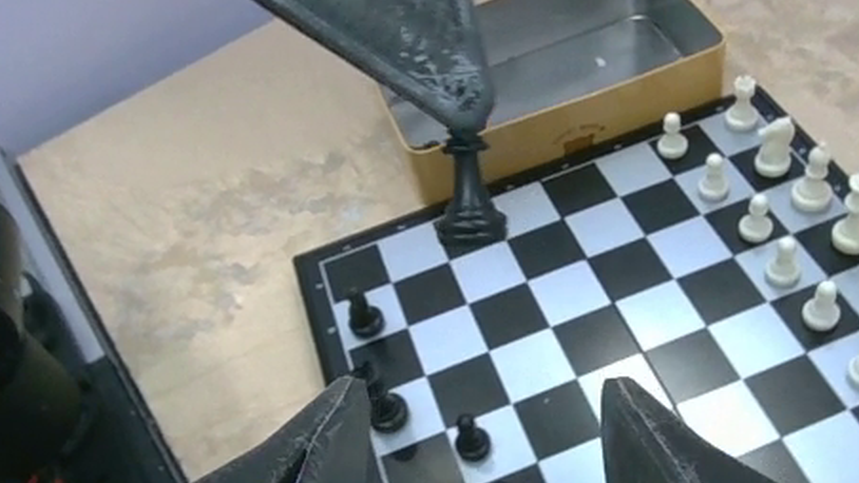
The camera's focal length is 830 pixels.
Checking alignment with the pawn at (753, 221): does the arm go left or right?
Right

In this wrist-cam shot, is the board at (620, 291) right of the fingers? (yes/no)
Yes

For this image, determine the depth of the board.
39.9cm

Robot self-check: advance 40cm in gripper direction; still short of the pawn at (753, 221)? (yes/no)
No

